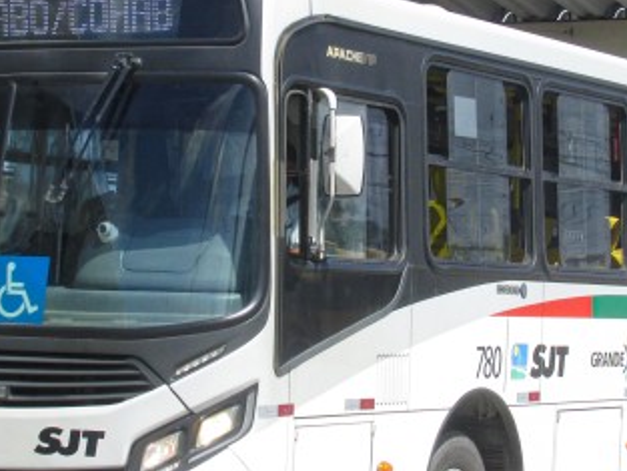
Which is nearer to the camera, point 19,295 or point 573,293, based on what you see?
point 19,295

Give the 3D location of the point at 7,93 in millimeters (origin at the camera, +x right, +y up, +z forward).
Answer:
(-1422, 660, 8961)

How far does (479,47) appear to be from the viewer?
34.6 feet

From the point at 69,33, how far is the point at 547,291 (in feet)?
11.2

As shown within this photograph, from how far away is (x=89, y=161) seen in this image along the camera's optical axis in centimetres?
873

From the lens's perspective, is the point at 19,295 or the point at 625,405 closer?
the point at 19,295

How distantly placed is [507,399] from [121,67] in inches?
122

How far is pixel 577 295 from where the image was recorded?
11.3 metres

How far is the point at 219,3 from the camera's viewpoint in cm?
883

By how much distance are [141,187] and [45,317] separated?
28.4 inches

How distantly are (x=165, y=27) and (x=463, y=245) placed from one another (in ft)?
7.47

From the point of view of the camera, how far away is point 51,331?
8554 mm

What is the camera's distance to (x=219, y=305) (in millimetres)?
8523

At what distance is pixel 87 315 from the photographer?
857cm

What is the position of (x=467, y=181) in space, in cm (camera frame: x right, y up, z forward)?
(84, 29, 1036)

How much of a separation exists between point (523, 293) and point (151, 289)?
2876mm

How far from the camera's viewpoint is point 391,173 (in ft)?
31.9

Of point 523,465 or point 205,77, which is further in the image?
point 523,465

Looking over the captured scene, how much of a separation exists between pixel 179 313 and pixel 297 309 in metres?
0.61

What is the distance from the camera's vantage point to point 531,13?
2876cm

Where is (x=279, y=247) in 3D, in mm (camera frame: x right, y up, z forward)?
(-154, -54, 8697)
